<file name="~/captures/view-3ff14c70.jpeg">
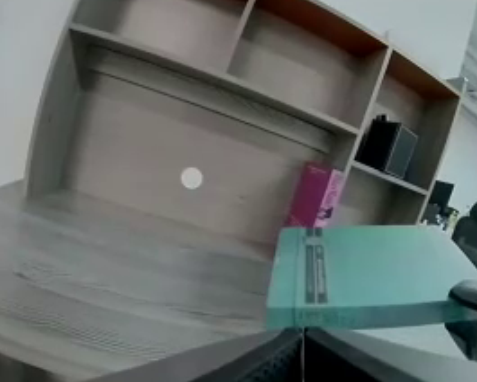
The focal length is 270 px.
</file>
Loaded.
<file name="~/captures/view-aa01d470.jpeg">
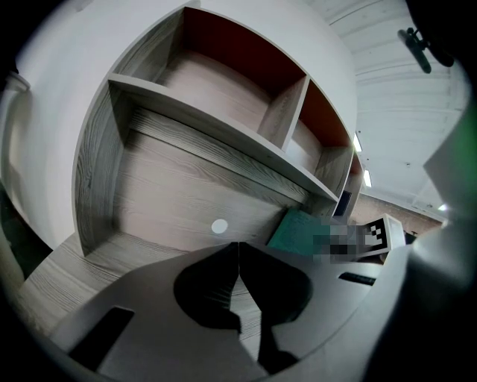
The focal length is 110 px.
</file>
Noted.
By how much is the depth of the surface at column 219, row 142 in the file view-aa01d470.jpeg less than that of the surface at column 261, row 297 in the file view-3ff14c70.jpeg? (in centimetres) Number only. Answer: 18
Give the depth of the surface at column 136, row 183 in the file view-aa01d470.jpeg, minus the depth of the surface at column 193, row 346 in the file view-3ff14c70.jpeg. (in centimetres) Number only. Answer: -8
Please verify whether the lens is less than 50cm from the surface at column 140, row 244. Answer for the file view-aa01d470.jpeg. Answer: yes
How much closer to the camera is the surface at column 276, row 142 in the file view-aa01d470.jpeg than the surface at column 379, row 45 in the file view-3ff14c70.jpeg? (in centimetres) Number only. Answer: 31
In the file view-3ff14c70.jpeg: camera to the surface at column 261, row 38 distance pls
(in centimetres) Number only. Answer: 60
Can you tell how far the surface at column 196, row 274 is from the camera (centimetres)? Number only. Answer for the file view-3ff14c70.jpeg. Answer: 45
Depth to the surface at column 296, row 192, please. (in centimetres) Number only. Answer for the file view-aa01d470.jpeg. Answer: 38
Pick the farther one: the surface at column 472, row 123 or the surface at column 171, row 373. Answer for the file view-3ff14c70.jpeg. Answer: surface at column 472, row 123
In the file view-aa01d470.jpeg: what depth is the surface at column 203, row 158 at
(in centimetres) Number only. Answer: 25
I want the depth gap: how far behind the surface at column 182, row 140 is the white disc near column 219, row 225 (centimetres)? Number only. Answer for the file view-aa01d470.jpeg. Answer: 9
